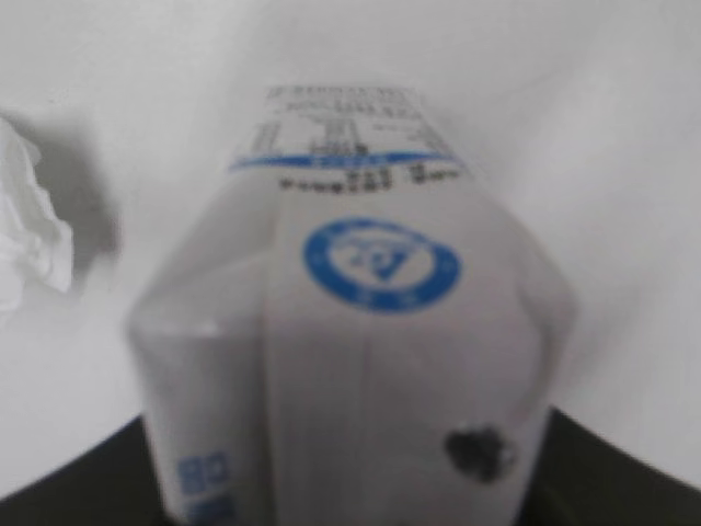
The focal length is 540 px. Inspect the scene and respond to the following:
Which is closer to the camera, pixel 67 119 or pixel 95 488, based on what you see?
pixel 95 488

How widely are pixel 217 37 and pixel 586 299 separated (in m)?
0.125

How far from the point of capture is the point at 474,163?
14.0 cm

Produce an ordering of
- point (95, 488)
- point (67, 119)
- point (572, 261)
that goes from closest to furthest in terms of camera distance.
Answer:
1. point (95, 488)
2. point (67, 119)
3. point (572, 261)

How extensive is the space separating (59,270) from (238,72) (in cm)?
6.2

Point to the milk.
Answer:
[362, 330]

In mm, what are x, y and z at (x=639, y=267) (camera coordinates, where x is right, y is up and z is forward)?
(83, -7, 157)

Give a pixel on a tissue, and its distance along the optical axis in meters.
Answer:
(27, 219), 0.116 meters

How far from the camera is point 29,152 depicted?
0.117m

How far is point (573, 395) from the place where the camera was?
0.177 metres

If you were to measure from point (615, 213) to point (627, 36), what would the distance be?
0.046 meters

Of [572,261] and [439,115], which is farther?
[572,261]

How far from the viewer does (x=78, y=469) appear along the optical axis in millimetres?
67

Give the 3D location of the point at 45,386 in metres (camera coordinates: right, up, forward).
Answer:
(-0.093, -0.043, 0.164)

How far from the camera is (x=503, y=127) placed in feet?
0.448

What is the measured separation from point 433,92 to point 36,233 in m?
0.096

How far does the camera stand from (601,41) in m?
0.129

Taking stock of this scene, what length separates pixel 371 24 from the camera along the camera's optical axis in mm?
124

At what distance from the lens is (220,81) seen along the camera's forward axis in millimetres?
128
